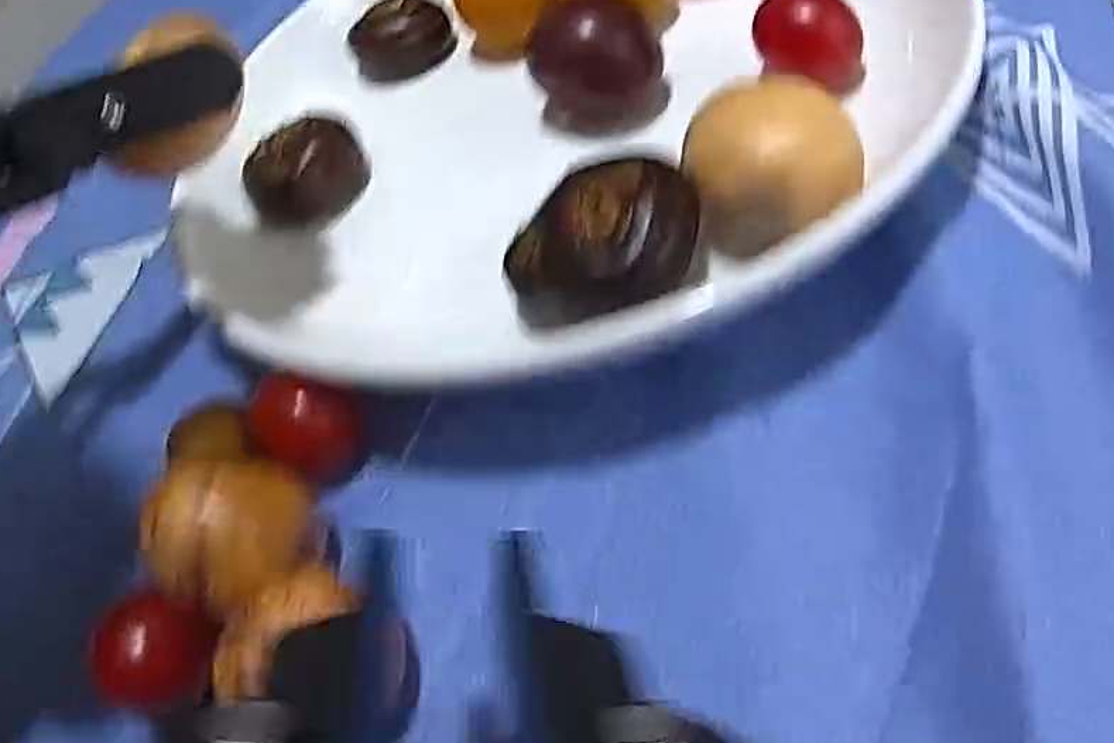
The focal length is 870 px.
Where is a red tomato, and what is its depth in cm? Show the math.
Position in the image: (297, 423)
Endpoints: (251, 398), (360, 451)
Apparent span = sqrt((360 - 251)^2 + (451 - 398)^2) = 121 px
Real span ≈ 3.1 cm
Depth = focal length * real span / apparent span = 870 * 3.1 / 121 = 22.3 cm
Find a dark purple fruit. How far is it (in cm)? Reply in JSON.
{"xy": [595, 52], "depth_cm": 23.1}
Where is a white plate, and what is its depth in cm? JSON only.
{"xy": [398, 295], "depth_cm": 24.2}
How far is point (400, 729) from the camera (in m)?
0.172
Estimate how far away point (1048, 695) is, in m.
0.117
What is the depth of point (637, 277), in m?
0.180
